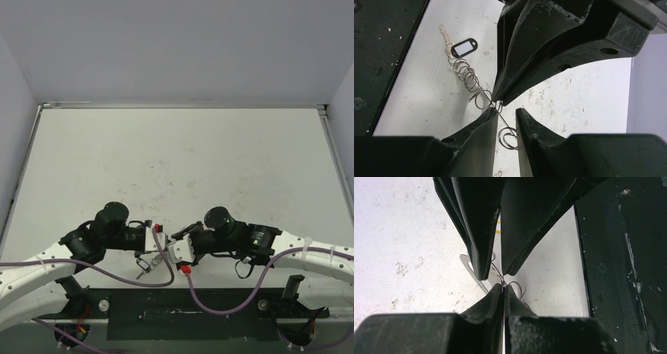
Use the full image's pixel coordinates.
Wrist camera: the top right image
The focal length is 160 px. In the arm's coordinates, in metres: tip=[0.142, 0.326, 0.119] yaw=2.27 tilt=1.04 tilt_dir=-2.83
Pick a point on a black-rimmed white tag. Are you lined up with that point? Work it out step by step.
Black-rimmed white tag: at (463, 48)
Where the gripper would land if it went straight down: (464, 103)
Error right in the image ≈ -0.003 m
Error up in the image ≈ 0.089 m
Image right, in the arm's axes = (cos(yaw), sin(yaw)) = (cos(2.27), sin(2.27)) = (-0.644, 0.765)
Image up, in the arm's axes = (-sin(yaw), cos(yaw)) = (-0.765, -0.644)
Move = error right × image right + error up × image up = -0.003 × (-0.644, 0.765) + 0.089 × (-0.765, -0.644) = (-0.066, -0.060) m
New position = tip + move = (0.142, 0.326) + (-0.066, -0.060) = (0.076, 0.266) m
Length of the move = √((-0.066)² + (-0.060)²) = 0.089 m
Lined up (within 0.02 m)? 0.089 ≥ 0.02, so no
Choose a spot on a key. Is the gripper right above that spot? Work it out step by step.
Key: at (444, 36)
Where the gripper would land if it went straight down: (464, 103)
Error right in the image ≈ -0.032 m
Error up in the image ≈ 0.103 m
Image right, in the arm's axes = (cos(yaw), sin(yaw)) = (cos(2.27), sin(2.27)) = (-0.644, 0.765)
Image up, in the arm's axes = (-sin(yaw), cos(yaw)) = (-0.765, -0.644)
Move = error right × image right + error up × image up = -0.032 × (-0.644, 0.765) + 0.103 × (-0.765, -0.644) = (-0.058, -0.091) m
New position = tip + move = (0.142, 0.326) + (-0.058, -0.091) = (0.084, 0.235) m
Length of the move = √((-0.058)² + (-0.091)²) = 0.108 m
Lined up (within 0.02 m)? 0.108 ≥ 0.02, so no
